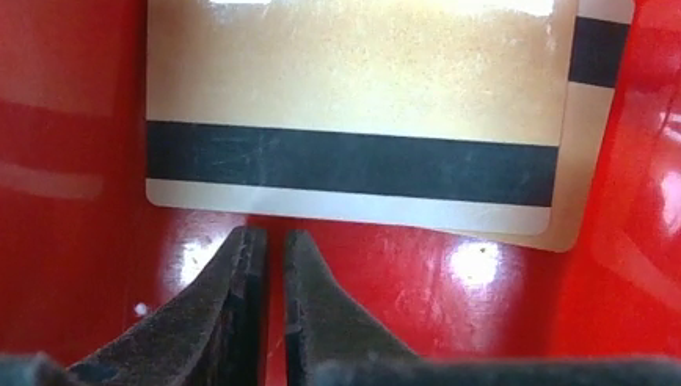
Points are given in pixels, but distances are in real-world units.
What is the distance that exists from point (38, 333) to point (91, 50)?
1.91 inches

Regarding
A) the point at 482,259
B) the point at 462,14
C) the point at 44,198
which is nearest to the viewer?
the point at 44,198

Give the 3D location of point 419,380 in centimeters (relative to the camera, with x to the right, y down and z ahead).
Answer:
(0.4, 0.9, 3.4)

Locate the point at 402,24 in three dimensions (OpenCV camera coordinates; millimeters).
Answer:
(12, -33, 131)

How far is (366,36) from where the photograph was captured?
0.433 feet

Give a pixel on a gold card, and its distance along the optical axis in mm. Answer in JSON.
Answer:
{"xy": [358, 74], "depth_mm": 134}

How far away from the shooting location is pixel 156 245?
149mm

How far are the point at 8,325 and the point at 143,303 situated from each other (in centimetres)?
5.3

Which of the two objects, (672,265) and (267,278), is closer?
(672,265)

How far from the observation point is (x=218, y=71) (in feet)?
0.441

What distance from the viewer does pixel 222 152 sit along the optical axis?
0.139 m

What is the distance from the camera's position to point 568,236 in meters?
0.146

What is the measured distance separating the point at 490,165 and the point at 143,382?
0.090m

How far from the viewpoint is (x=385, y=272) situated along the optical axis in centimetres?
15.3

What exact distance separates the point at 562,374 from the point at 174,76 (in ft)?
0.375

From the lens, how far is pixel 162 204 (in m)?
0.143

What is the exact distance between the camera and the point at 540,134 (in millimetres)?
138

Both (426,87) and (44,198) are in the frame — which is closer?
(44,198)
